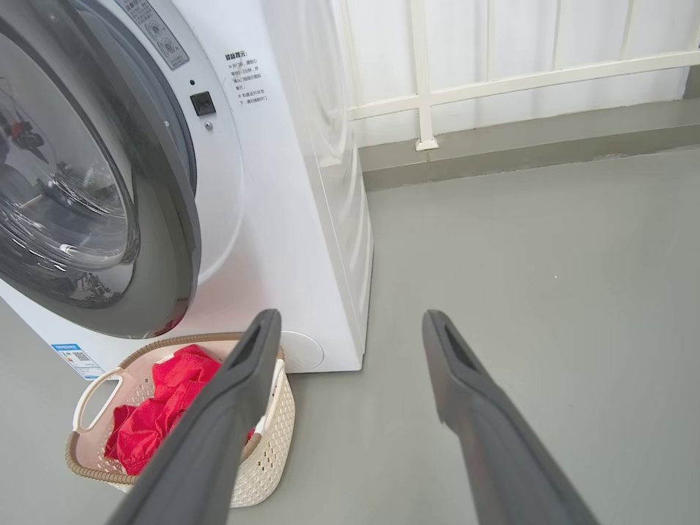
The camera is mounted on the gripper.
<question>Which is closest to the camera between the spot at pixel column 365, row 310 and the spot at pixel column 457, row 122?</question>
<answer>the spot at pixel column 365, row 310</answer>
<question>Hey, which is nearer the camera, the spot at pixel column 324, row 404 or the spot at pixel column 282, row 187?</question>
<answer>the spot at pixel column 282, row 187</answer>
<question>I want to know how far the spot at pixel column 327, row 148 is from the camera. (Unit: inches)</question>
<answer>19.5 in</answer>
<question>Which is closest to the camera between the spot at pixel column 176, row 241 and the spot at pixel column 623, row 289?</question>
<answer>the spot at pixel column 176, row 241</answer>
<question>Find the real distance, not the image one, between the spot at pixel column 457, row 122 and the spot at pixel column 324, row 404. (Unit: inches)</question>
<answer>43.2 in</answer>
